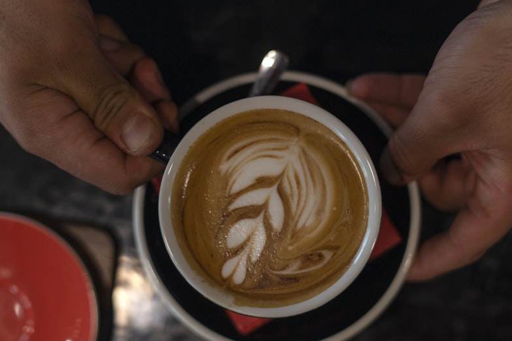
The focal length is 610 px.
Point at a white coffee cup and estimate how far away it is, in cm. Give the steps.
Location: (217, 289)
Opposite edges: (161, 193), (379, 217)
Apparent size = √((379 - 161)² + (217 - 193)²) = 219 px
Physical size ≈ 10.2 cm
Distance from the camera = focal length × physical size / apparent size = 610 × 10.2 / 219 = 28.4 cm
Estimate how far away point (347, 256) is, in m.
0.290
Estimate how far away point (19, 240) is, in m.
0.346
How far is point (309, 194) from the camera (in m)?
0.294
